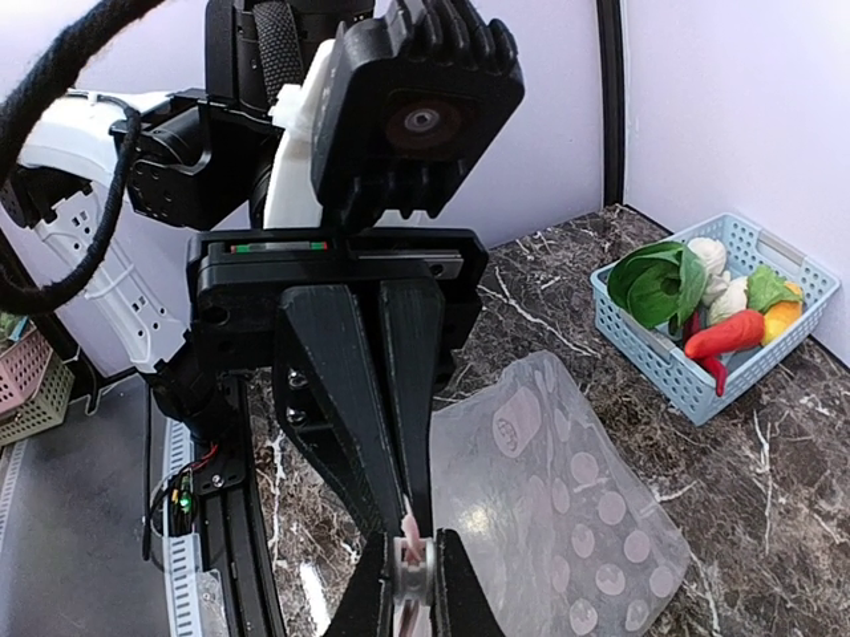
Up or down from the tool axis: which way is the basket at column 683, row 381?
Down
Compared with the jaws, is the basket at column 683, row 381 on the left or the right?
Right
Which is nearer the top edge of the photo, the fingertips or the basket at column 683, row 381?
The basket at column 683, row 381
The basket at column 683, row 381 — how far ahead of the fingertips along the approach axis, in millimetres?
274 mm
